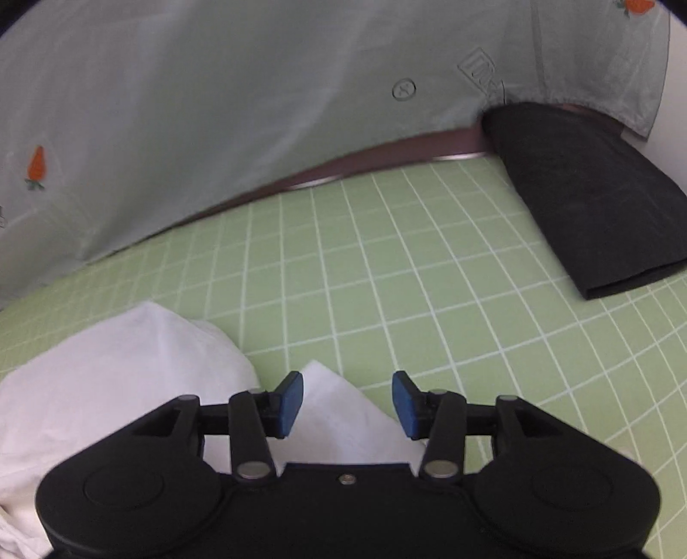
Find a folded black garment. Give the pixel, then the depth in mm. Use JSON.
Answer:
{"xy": [588, 207], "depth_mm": 242}

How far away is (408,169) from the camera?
372 mm

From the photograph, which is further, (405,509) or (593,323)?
(593,323)

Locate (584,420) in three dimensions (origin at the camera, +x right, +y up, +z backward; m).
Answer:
(0.160, -0.083, -0.163)

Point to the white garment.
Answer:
[112,370]

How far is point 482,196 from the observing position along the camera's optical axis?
321 mm

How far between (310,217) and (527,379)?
26.3 cm

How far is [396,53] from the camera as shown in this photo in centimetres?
24.6

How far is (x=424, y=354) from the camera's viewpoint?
219mm

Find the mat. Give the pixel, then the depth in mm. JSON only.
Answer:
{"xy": [430, 280], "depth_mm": 259}

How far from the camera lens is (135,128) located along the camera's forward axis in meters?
0.246

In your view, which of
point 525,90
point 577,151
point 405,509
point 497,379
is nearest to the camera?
point 405,509

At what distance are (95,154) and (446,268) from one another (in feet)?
1.296

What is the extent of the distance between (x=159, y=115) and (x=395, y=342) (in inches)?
12.54

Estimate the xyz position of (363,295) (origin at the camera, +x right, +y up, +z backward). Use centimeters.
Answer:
(1.0, 0.2, -26.0)

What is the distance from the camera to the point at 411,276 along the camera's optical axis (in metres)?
0.264

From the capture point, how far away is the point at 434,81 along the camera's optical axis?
28.0 cm

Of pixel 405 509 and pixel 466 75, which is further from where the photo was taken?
pixel 466 75

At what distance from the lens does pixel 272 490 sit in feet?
0.163

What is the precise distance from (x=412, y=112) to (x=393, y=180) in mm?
87
